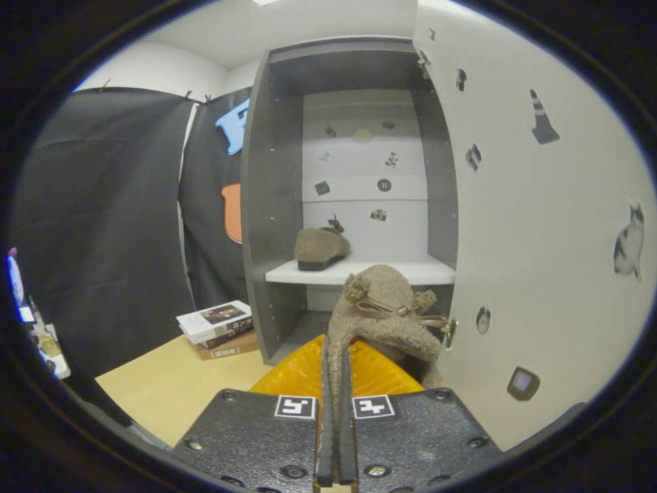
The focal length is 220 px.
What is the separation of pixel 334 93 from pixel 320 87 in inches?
2.22

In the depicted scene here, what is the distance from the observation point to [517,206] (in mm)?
161

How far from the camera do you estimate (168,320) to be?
0.845 m

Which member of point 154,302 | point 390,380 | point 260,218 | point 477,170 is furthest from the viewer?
point 154,302

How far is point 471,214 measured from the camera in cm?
27.2

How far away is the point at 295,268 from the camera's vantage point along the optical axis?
1.432 ft

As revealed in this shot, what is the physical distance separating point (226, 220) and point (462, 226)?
0.917m

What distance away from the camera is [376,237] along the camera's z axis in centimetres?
57.9

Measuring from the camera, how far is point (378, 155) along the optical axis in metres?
0.551

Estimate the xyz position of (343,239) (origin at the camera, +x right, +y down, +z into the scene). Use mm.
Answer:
(34, -19, 507)

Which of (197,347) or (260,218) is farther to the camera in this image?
(197,347)

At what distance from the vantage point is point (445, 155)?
36.3 cm

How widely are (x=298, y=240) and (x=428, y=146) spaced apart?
0.420 m

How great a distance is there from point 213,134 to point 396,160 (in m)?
0.970

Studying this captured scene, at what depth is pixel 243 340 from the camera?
60.9 centimetres

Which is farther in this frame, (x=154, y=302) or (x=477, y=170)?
(x=154, y=302)

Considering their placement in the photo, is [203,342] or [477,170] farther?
[203,342]

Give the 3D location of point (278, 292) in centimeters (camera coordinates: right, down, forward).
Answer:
(-10.7, 11.2, 45.7)

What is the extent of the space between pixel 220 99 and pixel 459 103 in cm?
131.6

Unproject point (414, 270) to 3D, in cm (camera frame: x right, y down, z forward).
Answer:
(17.2, 5.4, 41.7)

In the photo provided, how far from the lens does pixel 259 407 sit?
0.190ft

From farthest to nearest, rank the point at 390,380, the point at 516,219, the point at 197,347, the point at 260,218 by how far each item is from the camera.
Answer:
the point at 197,347 > the point at 260,218 > the point at 516,219 > the point at 390,380

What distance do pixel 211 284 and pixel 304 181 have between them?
776 mm
